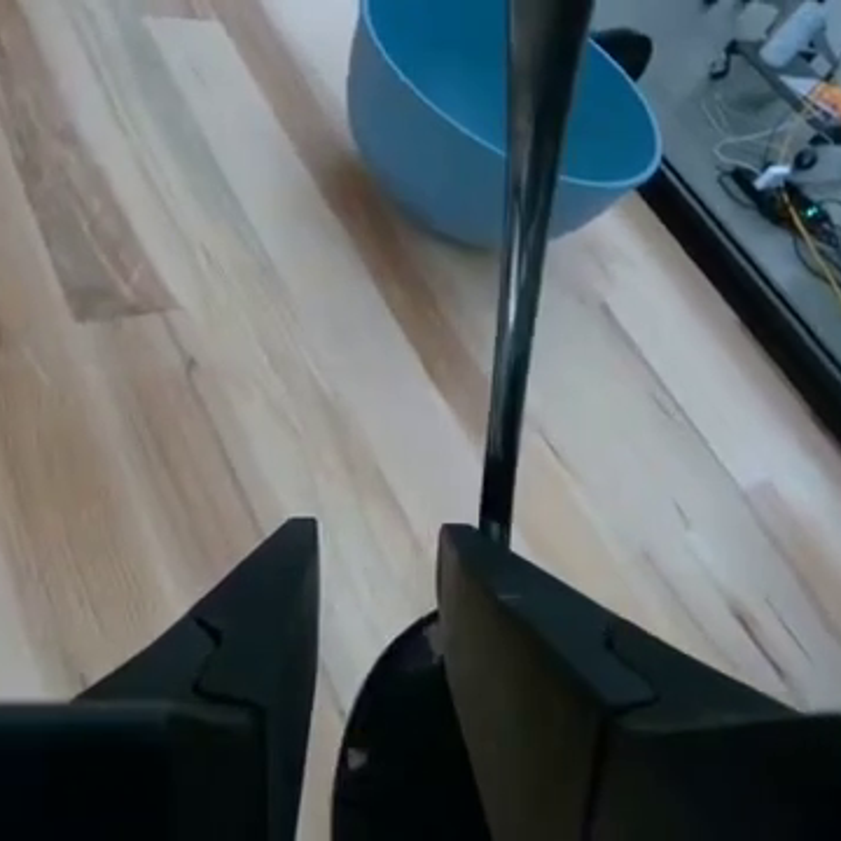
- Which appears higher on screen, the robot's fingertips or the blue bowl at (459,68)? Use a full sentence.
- The blue bowl at (459,68) is higher in the image.
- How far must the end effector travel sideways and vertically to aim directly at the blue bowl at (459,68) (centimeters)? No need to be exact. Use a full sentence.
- The horizontal and vertical correction to target the blue bowl at (459,68) is 7 cm to the right and 9 cm up.
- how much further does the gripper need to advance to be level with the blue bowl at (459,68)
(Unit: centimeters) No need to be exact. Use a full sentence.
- The forward offset of the blue bowl at (459,68) from the gripper's fingertips along the gripper's axis is 34 cm.
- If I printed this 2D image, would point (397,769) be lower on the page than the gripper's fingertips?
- Yes.
